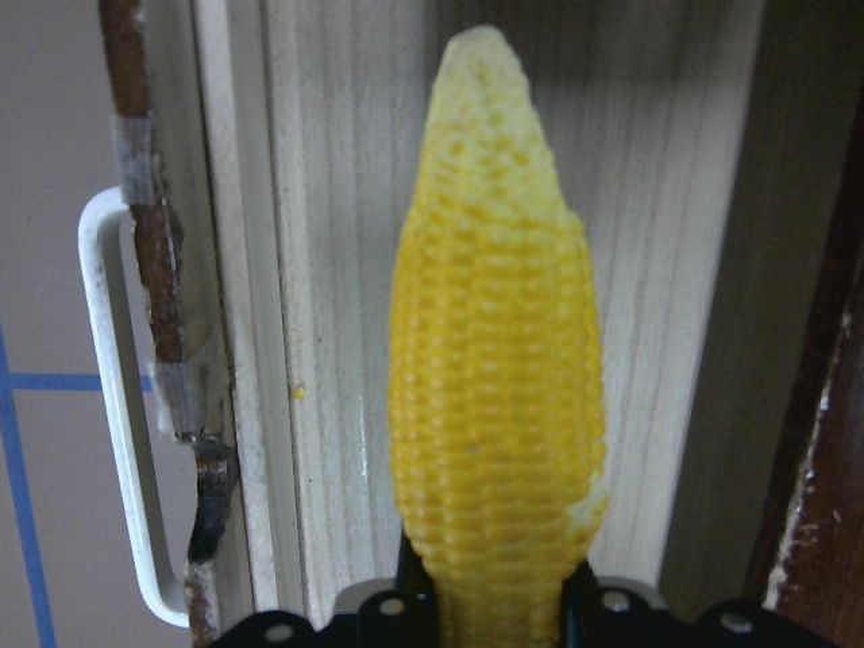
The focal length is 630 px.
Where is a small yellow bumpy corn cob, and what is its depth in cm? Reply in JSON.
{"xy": [496, 388], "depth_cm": 12.0}
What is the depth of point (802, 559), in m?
0.200
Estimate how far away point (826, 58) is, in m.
0.171
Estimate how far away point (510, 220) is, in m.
0.119
